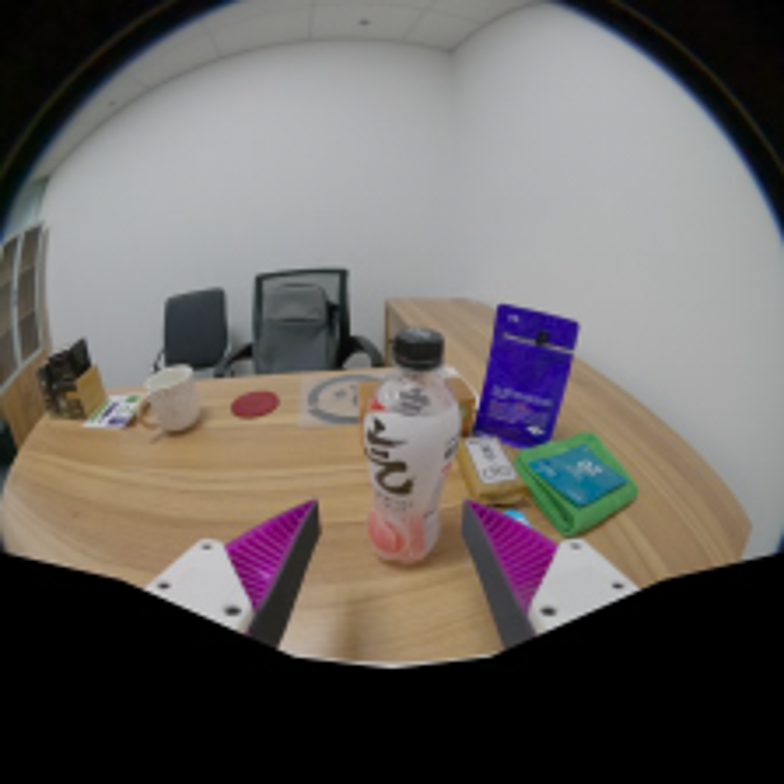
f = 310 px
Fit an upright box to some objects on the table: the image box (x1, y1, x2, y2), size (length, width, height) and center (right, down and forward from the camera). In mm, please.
green cloth: [514, 434, 637, 536], [148, 90, 28], [211, 129, 301] mm

